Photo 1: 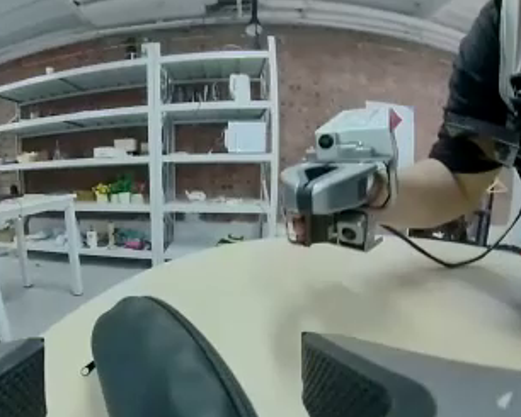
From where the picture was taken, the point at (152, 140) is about one hundred ninety-six centimetres away.
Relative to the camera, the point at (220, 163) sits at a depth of two hundred seventy centimetres.
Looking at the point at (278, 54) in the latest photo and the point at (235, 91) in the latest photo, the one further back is the point at (278, 54) in the latest photo.
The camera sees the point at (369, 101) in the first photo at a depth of two hundred ninety centimetres.
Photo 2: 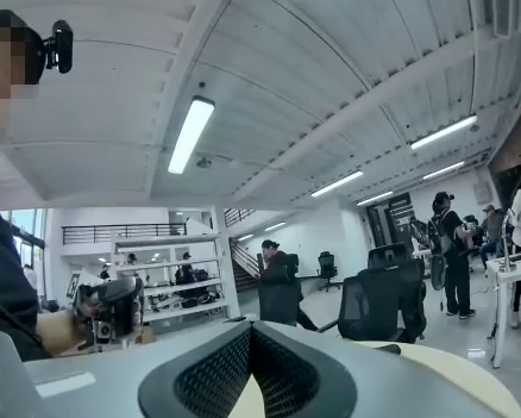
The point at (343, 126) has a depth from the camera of two hundred twenty-seven centimetres.
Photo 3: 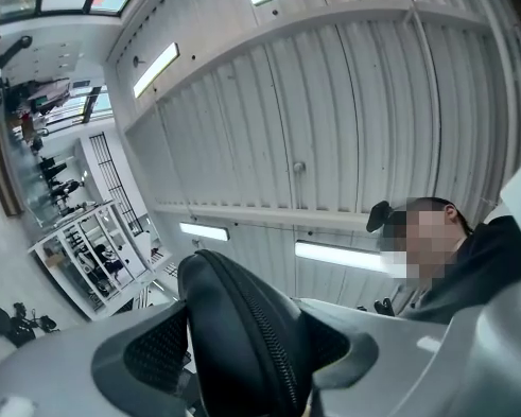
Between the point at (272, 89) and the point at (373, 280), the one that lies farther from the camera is the point at (373, 280).
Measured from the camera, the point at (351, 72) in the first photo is two hundred eighty-two centimetres away.
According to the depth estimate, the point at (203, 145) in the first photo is two hundred sixty-two centimetres from the camera.
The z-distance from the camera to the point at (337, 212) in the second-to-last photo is five hundred centimetres.
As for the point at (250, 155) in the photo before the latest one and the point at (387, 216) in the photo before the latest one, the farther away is the point at (387, 216) in the photo before the latest one.
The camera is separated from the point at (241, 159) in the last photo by two hundred four centimetres.
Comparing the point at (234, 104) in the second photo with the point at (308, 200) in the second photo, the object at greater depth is the point at (308, 200) in the second photo.
